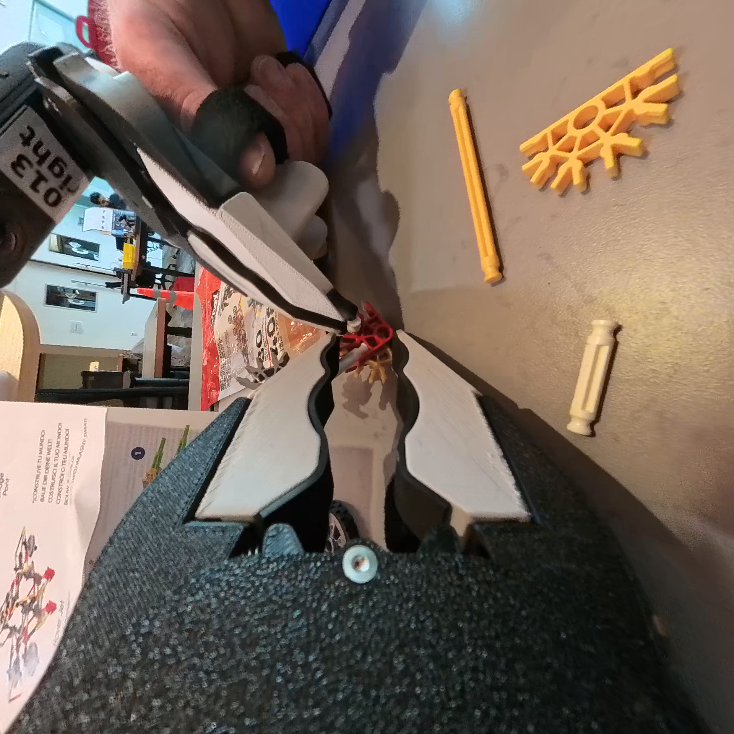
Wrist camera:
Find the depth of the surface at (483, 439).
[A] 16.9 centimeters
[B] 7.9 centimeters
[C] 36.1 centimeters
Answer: B
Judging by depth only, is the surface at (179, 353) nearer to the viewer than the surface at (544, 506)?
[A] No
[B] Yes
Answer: A
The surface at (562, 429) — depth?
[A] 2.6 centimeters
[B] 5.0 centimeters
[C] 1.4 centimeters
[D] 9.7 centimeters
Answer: D
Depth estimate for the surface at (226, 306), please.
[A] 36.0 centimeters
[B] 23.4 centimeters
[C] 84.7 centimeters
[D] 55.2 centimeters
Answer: A
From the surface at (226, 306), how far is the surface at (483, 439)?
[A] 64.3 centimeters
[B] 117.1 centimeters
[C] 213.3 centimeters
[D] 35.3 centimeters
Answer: D
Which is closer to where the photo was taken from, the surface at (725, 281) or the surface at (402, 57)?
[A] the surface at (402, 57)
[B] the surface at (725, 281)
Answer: B
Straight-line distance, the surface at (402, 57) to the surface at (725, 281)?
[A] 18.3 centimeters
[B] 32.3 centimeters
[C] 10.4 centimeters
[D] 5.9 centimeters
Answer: A
